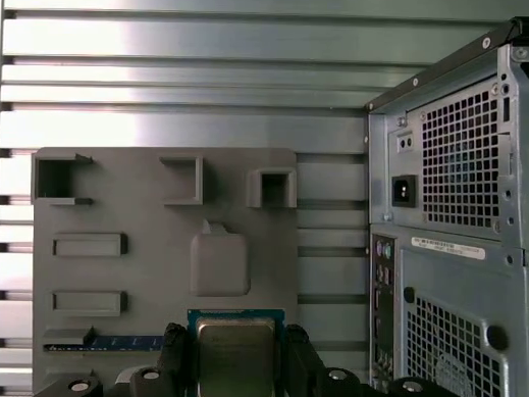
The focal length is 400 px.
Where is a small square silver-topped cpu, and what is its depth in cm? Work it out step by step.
Location: (236, 359)
Edges: (199, 361), (274, 361)
Size in pixels = 274 - 199 = 75 px
Actual size ≈ 2.8 cm
Depth = focal length · actual size / size in pixels = 400 · 2.8 / 75 = 14.9 cm
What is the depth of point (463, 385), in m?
0.212
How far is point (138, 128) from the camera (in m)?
0.342
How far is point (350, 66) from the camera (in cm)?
34.8
